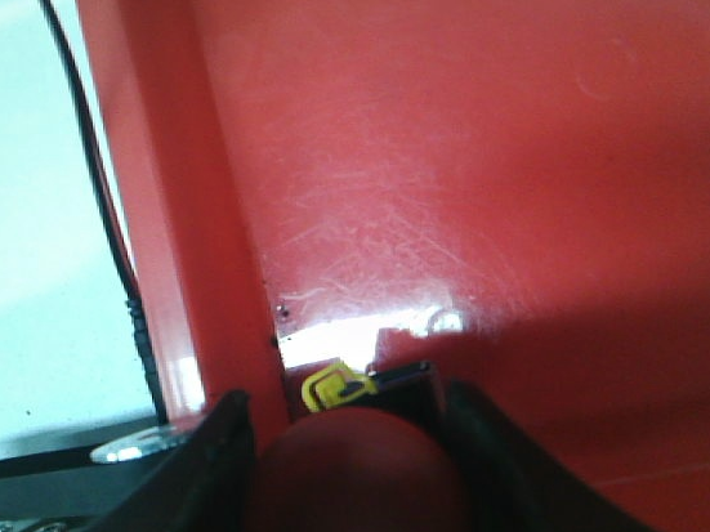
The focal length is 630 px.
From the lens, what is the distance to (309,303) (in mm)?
193

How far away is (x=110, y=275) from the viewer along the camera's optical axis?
0.213 metres

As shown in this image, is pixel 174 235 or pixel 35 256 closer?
pixel 174 235

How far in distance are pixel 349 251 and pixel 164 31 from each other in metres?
0.086

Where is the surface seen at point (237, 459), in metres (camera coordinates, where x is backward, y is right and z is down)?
(-0.094, -0.017, 0.029)

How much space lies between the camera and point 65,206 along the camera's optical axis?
21.8cm

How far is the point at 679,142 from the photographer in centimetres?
17.1

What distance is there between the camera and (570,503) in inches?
2.96

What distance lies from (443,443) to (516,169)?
0.091m

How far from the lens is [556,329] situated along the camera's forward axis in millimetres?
177

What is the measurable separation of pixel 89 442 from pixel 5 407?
0.115 feet

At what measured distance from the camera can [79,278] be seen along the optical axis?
21.6 centimetres

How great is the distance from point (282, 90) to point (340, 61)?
0.020 meters

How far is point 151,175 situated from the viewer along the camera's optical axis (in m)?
0.175

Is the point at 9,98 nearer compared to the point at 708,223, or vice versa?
the point at 708,223

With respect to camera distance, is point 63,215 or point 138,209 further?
point 63,215

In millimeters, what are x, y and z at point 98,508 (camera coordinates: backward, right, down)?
(-131, -53, 50)

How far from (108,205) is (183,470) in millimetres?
122

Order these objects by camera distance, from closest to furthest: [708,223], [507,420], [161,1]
[507,420]
[708,223]
[161,1]

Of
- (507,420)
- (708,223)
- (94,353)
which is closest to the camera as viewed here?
(507,420)

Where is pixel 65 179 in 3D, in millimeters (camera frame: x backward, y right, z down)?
(-219, -100, -30)

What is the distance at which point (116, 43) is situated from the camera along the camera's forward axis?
0.592ft

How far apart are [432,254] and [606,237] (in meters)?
0.047
